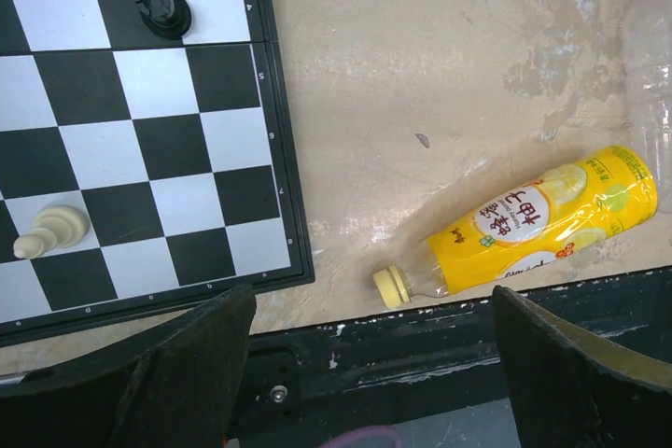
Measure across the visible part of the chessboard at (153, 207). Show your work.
True size ≈ 16.6 cm
Edge pixels: (153, 35), (153, 313)
Size in the image = 313 - 35 = 278 px
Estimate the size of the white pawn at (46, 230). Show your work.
True size ≈ 3.8 cm
Edge pixels: (15, 241), (85, 217)
Size in the image = √((85 - 15)² + (241 - 217)²) = 74 px
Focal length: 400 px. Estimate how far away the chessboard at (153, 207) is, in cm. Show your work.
Depth = focal length × true size / size in the image = 400 × 16.6 / 278 = 23.9 cm
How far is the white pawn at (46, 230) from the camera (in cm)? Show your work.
Depth = focal length × true size / size in the image = 400 × 3.8 / 74 = 20.5 cm
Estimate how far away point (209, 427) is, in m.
0.107
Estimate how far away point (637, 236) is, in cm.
39.9
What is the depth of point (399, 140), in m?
0.295
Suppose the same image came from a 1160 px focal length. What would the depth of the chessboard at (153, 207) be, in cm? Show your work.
Depth = focal length × true size / size in the image = 1160 × 16.6 / 278 = 69.3 cm
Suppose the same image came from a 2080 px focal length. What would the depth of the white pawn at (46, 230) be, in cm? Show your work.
Depth = focal length × true size / size in the image = 2080 × 3.8 / 74 = 106.8 cm
